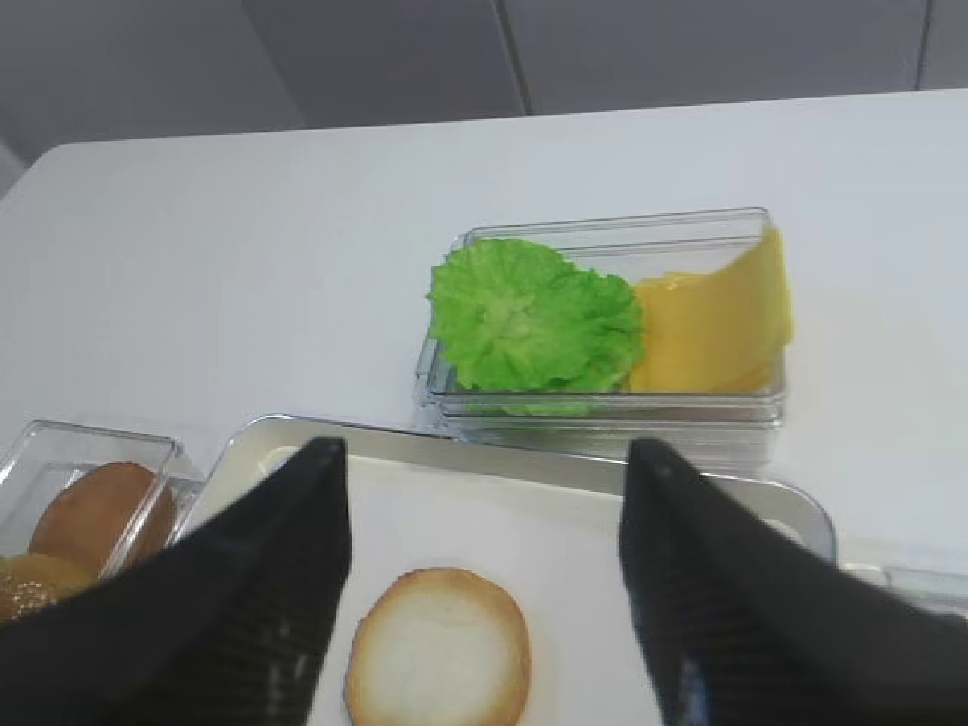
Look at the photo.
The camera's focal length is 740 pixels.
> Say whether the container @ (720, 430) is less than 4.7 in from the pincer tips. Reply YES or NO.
NO
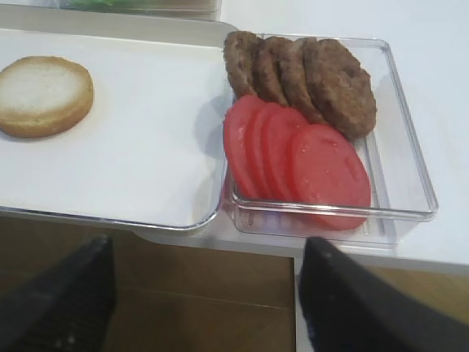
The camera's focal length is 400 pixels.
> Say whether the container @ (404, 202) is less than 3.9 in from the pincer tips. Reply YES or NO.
NO
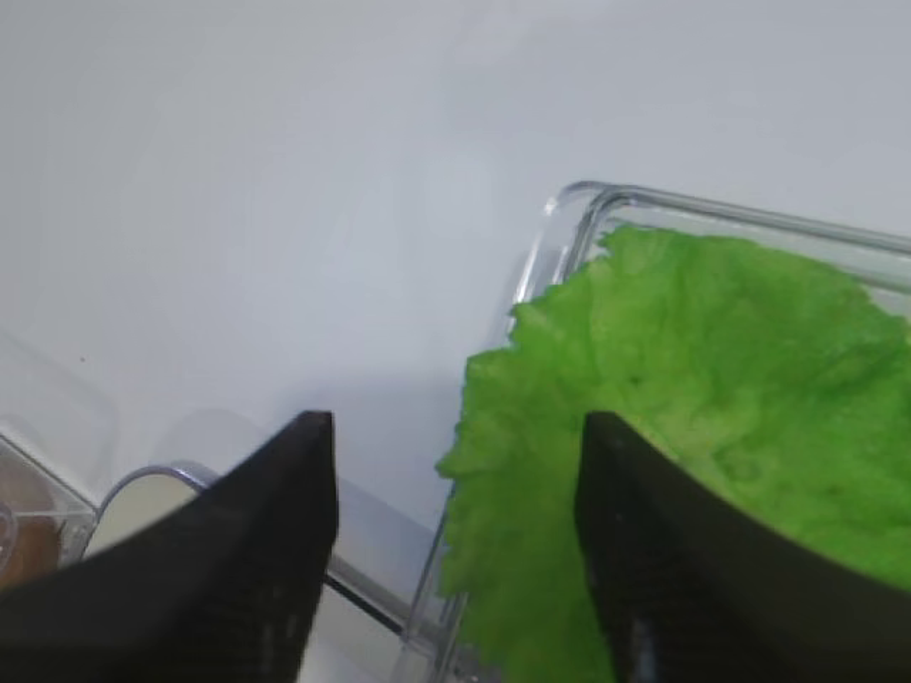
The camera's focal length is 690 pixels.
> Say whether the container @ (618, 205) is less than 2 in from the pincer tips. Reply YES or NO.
NO
